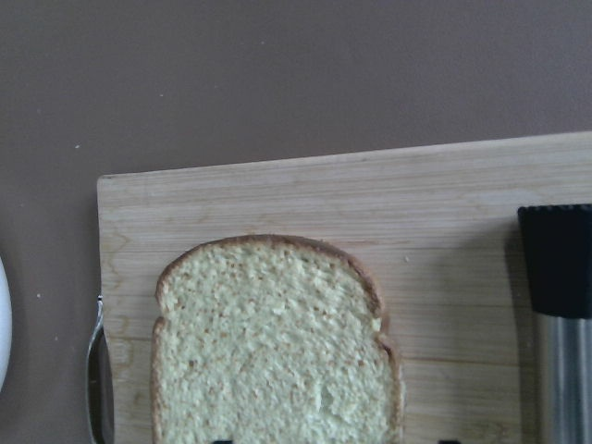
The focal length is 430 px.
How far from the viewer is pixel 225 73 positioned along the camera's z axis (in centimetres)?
22.2

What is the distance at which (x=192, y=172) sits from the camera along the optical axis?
0.684 feet

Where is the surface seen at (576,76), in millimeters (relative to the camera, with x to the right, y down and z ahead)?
(112, -58, 170)

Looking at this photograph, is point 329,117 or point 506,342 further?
point 329,117

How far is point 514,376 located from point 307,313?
0.08 meters

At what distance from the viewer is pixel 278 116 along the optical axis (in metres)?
0.21

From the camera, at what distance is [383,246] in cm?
17.8

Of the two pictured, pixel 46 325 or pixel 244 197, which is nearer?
pixel 244 197

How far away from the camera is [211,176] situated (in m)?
0.20

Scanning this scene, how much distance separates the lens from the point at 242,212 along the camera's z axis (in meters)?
0.20

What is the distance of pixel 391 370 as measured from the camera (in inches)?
6.37

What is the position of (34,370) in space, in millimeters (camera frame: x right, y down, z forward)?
(-164, 94, 266)

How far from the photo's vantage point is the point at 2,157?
27.5cm

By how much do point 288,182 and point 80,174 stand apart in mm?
138

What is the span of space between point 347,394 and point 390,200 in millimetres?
79

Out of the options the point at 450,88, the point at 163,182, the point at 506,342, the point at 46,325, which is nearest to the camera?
the point at 506,342

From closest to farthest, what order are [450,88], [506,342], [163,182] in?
[506,342] < [450,88] < [163,182]

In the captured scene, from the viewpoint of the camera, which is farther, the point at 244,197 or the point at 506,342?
the point at 244,197

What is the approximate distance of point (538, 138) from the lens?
16.1 centimetres

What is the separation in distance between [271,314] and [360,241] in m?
0.05

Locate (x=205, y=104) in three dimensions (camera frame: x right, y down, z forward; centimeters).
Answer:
(-4.8, -6.1, 22.5)

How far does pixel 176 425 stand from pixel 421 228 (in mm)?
136

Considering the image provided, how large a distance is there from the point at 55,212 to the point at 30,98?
2.92 inches
